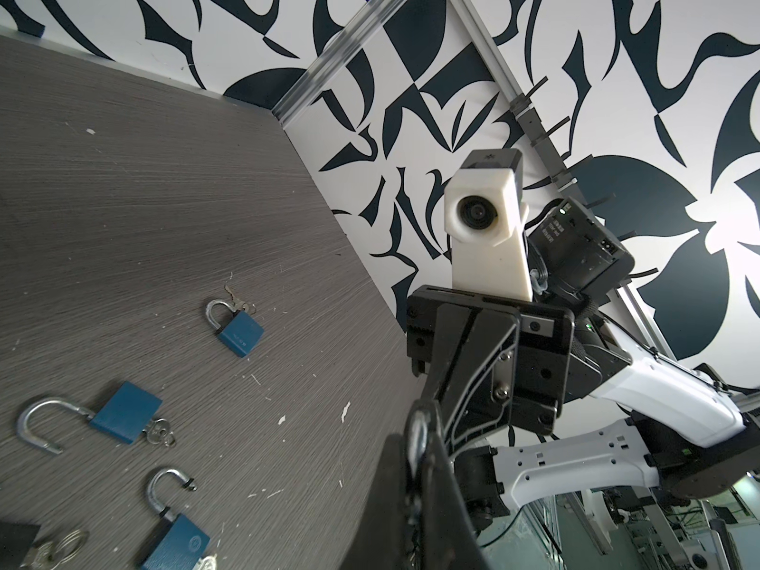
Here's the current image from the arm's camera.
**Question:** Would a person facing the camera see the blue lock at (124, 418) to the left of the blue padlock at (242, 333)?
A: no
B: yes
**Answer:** A

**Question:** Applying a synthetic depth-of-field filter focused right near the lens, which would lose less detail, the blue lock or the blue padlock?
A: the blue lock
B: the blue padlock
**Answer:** A

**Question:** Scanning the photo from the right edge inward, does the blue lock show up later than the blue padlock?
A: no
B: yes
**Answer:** B

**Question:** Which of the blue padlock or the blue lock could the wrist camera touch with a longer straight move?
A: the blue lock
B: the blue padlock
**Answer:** B

